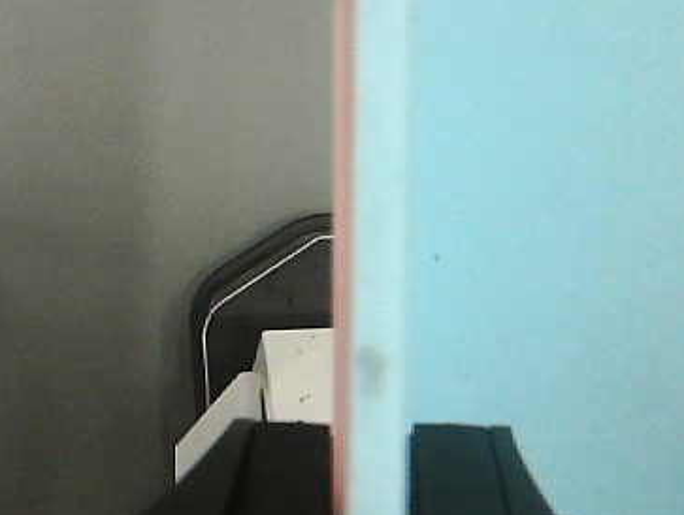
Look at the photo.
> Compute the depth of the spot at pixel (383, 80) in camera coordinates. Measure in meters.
approximately 0.107 meters
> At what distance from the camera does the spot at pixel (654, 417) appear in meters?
approximately 0.209 meters
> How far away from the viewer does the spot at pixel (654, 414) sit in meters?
approximately 0.209 meters
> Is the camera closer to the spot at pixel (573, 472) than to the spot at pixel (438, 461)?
no
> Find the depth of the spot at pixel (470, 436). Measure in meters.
approximately 0.113 meters
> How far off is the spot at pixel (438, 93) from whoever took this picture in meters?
approximately 0.209 meters
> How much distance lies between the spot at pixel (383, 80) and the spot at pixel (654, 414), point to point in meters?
approximately 0.134 meters
